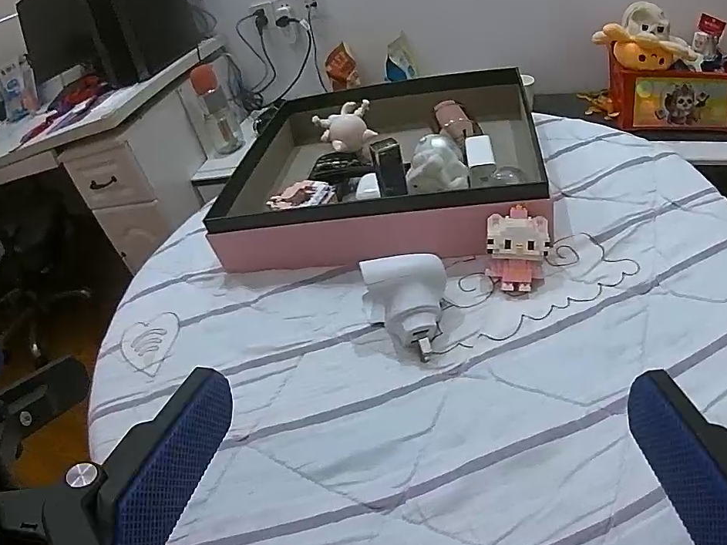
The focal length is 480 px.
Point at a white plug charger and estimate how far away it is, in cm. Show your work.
Pixel: (405, 294)
Opposite edges: (400, 255), (415, 348)
Size in pixels = sqrt((415 - 400)**2 + (348 - 255)**2) = 94 px
Actual size ~ 6.1 cm
Depth = focal length * actual size / size in pixels = 480 * 6.1 / 94 = 31.1 cm
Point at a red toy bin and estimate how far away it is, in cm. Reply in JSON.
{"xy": [678, 100], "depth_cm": 97.9}
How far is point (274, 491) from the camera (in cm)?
23.5
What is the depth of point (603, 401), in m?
0.247
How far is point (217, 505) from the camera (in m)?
0.230
